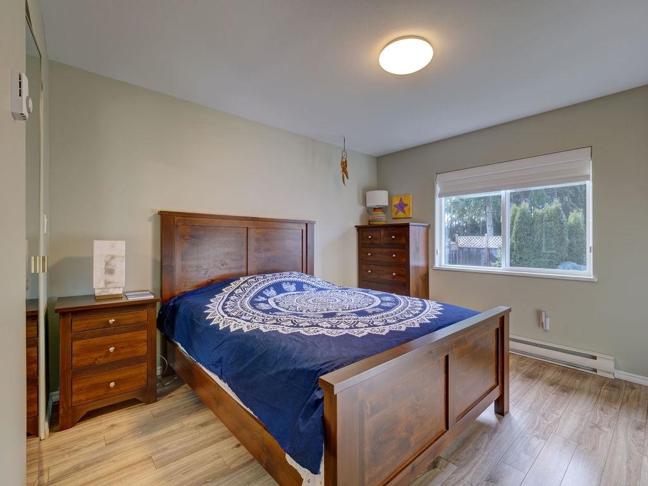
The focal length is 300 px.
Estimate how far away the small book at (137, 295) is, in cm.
226.0
